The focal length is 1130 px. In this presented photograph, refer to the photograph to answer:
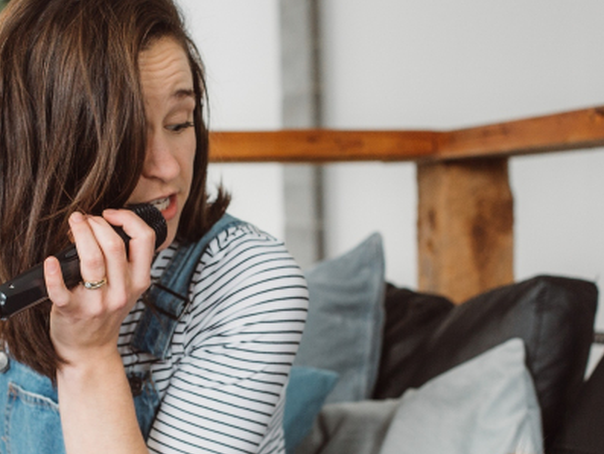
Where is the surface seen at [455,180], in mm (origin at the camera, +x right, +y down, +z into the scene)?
(337, -100, 2524)

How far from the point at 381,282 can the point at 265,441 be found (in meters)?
0.75

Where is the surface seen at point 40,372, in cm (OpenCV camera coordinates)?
(-27, 15, 112)

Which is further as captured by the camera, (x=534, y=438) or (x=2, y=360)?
(x=534, y=438)

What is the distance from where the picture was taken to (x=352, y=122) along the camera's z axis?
5.12 metres

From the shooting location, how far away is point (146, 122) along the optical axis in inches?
41.7

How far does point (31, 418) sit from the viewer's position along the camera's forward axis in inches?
45.9

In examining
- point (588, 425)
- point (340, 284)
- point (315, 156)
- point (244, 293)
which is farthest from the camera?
point (315, 156)

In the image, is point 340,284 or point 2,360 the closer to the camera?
point 2,360

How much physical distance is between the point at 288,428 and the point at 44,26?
72 cm

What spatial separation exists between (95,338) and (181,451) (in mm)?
166

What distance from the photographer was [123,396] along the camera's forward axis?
3.37 feet

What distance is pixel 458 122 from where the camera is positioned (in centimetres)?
434

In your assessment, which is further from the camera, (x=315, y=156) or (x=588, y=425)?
(x=315, y=156)

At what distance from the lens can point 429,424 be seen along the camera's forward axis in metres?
1.52

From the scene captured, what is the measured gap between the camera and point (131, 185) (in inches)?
41.7

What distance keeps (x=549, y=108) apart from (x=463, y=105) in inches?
21.1

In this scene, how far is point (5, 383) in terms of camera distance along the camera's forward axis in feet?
3.94

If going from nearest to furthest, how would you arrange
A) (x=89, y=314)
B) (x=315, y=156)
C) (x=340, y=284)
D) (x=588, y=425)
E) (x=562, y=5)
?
(x=89, y=314) < (x=588, y=425) < (x=340, y=284) < (x=315, y=156) < (x=562, y=5)

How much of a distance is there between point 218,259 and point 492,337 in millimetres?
584

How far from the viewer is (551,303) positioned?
5.26 feet

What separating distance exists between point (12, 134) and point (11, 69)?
6cm

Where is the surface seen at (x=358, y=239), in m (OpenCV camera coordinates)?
(0.25, 0.06, 5.10)
